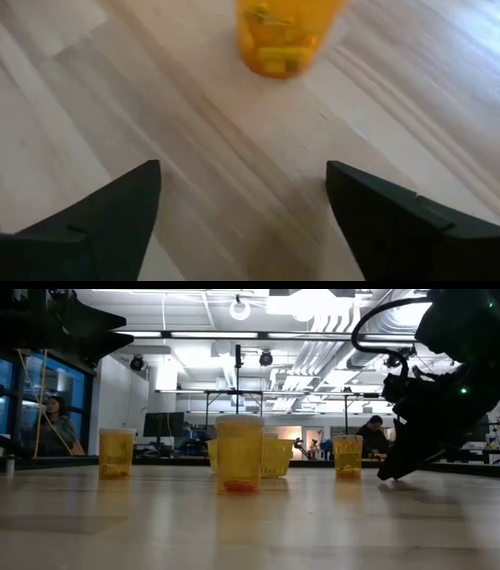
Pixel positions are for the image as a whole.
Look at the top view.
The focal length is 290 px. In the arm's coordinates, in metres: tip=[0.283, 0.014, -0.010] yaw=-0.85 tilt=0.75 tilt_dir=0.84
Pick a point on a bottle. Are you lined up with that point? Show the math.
Bottle: at (295, 14)
Where the gripper would land, going straight down: (248, 174)
Gap right in the image: about 0.017 m
Gap up in the image: about 0.041 m
Image right, in the arm's axes = (cos(yaw), sin(yaw)) = (cos(-0.85), sin(-0.85)) = (0.660, -0.751)
Image up, in the arm's axes = (-sin(yaw), cos(yaw)) = (0.751, 0.660)
Move = gap right * image right + gap up * image up = 0.017 * (0.660, -0.751) + 0.041 * (0.751, 0.660) = (0.042, 0.014) m
Goal = tip + move = (0.283, 0.014) + (0.042, 0.014) = (0.325, 0.028) m
Distance to move = sqrt(0.042^2 + 0.014^2) = 0.044 m
Lined up (within 0.02 m)? 0.044 >= 0.02, so no
